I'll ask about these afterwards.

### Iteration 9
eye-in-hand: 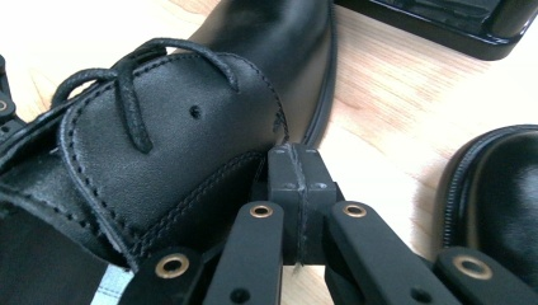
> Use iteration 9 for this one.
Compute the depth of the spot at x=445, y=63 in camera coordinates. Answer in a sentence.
By my estimate, the spot at x=445, y=63 is 6.5 inches from the camera.

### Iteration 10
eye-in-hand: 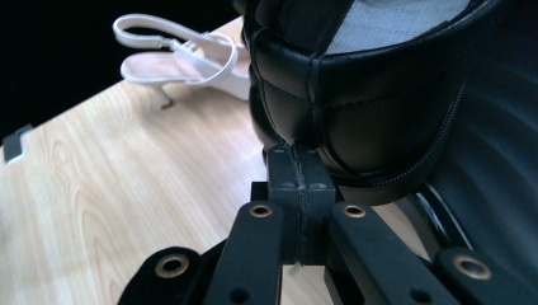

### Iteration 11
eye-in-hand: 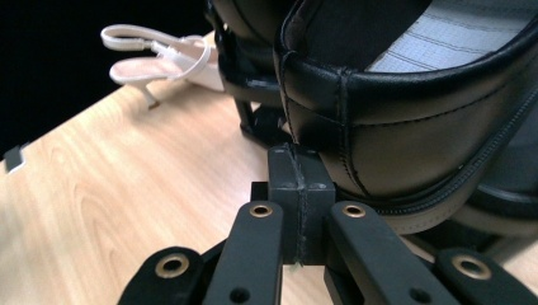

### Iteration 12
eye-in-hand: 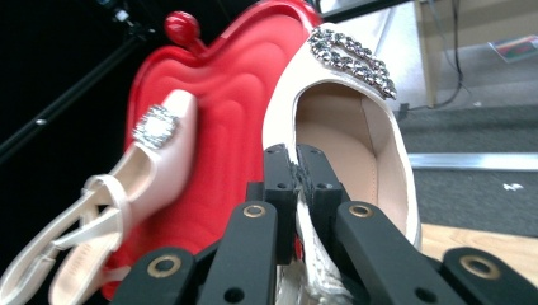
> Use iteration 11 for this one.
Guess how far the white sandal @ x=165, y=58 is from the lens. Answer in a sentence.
Relative to the camera, the white sandal @ x=165, y=58 sits at a depth of 13.7 inches.
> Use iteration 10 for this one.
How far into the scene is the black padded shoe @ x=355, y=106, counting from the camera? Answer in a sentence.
The scene depth at the black padded shoe @ x=355, y=106 is 4.0 inches.
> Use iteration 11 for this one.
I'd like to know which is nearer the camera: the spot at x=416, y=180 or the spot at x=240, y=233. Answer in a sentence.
Of the spot at x=416, y=180 and the spot at x=240, y=233, the shallower in depth is the spot at x=240, y=233.
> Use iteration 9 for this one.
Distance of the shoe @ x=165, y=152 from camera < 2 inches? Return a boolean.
False
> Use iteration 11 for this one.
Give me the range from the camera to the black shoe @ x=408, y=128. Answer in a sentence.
Looking through the camera, the black shoe @ x=408, y=128 is about 3.0 inches away.
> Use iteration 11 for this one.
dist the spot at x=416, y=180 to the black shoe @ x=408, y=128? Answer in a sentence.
The distance from the spot at x=416, y=180 to the black shoe @ x=408, y=128 is 1.1 inches.
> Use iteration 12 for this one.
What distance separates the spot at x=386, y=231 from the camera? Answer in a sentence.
The camera is separated from the spot at x=386, y=231 by 2.5 inches.
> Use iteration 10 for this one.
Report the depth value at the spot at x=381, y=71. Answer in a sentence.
Seen from the camera, the spot at x=381, y=71 lies at a depth of 3.0 inches.
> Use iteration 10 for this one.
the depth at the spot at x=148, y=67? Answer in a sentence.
The estimated depth of the spot at x=148, y=67 from the camera is 12.3 inches.
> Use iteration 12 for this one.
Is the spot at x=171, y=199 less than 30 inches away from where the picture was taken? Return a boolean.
True
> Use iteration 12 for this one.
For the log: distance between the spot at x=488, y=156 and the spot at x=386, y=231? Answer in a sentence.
The spot at x=386, y=231 lies at a distance from the spot at x=488, y=156 of about 56.3 inches.
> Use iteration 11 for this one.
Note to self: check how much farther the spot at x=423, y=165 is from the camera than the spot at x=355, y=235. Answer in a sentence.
Taking the spot at x=355, y=235 as the reference, the spot at x=423, y=165 is farther away by 1.0 inches.
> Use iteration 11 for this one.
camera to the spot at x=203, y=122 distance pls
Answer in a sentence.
The camera is separated from the spot at x=203, y=122 by 14.2 inches.
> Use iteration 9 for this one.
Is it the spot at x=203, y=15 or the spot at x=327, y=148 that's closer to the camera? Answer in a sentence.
Weighing the spot at x=203, y=15 against the spot at x=327, y=148 for camera distance, the nearer is the spot at x=327, y=148.
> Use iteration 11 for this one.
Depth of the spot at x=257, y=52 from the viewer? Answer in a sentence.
The spot at x=257, y=52 is at a depth of 7.7 inches.
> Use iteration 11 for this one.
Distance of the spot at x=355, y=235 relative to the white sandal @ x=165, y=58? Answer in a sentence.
The white sandal @ x=165, y=58 and the spot at x=355, y=235 are 13.8 inches apart.
